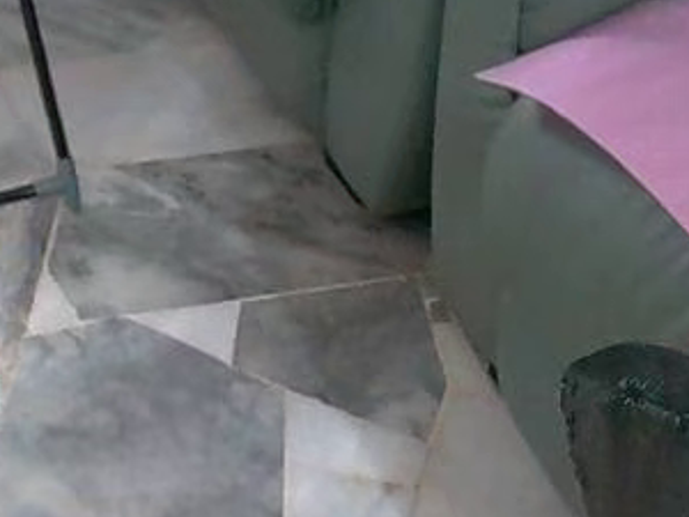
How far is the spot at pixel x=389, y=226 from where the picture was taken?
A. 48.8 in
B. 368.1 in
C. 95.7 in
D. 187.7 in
A
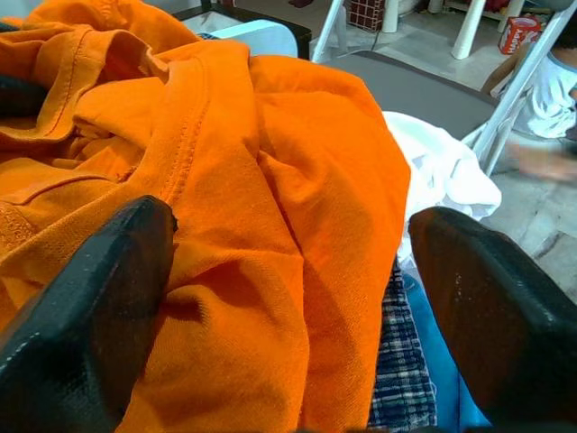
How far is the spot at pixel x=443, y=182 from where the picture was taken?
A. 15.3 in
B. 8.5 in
B
